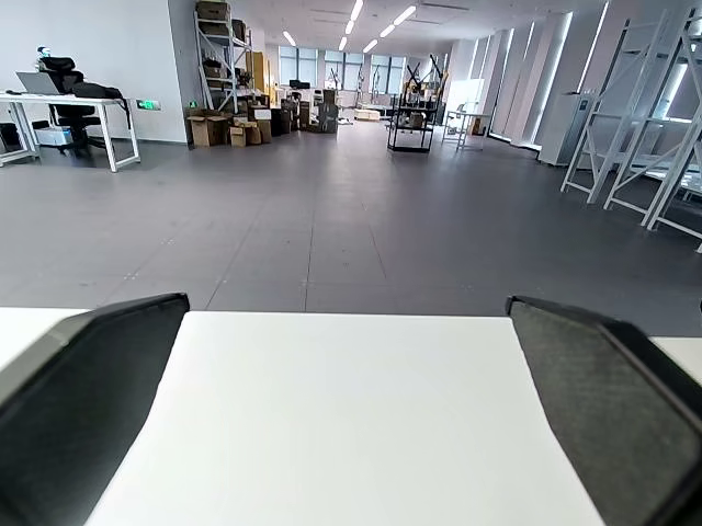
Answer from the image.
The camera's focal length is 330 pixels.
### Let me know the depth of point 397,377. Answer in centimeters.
37.4cm

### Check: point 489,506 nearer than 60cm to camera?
yes

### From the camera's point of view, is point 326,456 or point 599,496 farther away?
point 326,456

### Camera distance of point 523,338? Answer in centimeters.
9.1cm

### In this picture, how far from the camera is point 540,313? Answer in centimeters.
8.3cm

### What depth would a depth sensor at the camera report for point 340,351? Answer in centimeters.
40.2cm

